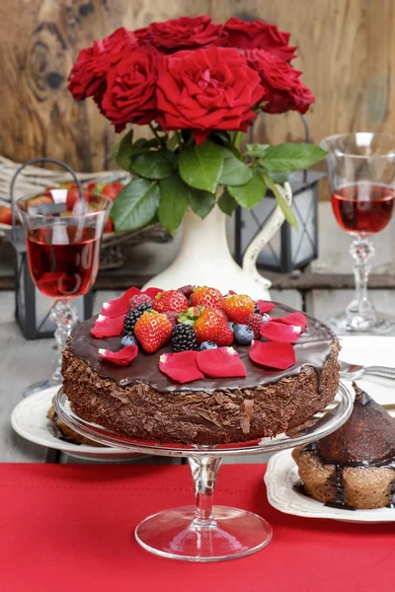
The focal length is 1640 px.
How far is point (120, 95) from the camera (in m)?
1.84
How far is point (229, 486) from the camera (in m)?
1.60
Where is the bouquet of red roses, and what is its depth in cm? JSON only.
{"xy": [195, 114], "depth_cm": 180.1}
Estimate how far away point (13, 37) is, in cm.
262.9
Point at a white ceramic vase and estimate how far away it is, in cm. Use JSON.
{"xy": [217, 255], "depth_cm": 195.2}
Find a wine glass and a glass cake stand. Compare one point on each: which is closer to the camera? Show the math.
Wine glass: at (63, 257), depth ≈ 178.8 cm
Glass cake stand: at (203, 464), depth ≈ 150.4 cm
Depths: 150.4 < 178.8
Answer: glass cake stand
